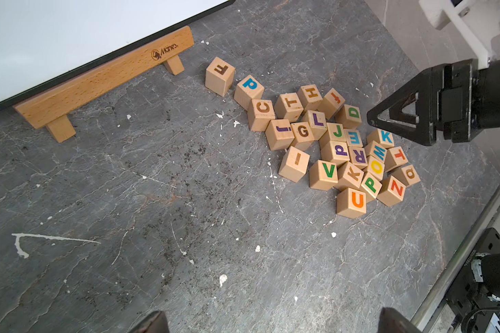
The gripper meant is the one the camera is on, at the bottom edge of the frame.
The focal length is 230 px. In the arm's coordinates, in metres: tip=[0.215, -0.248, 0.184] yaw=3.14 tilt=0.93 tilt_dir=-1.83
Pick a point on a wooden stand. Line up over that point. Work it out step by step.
Wooden stand: at (45, 110)
Where the gripper would land: (220, 313)
Gap right in the picture ≈ -0.174 m
Gap up in the picture ≈ 0.157 m
Picture right, in the arm's axes = (cos(yaw), sin(yaw)) = (cos(3.14), sin(3.14)) = (-1.000, 0.002)
Picture up, in the arm's axes = (-sin(yaw), cos(yaw)) = (-0.002, -1.000)
Move = gap right × picture right + gap up × picture up = -0.174 × (-1.000, 0.002) + 0.157 × (-0.002, -1.000) = (0.174, -0.157) m
Goal = tip + move = (0.215, -0.248) + (0.174, -0.157) = (0.389, -0.405) m
Distance to move = √(0.174² + (-0.157)²) = 0.234 m
Lined up to begin with (within 0.02 m)? 0.234 ≥ 0.02, so no
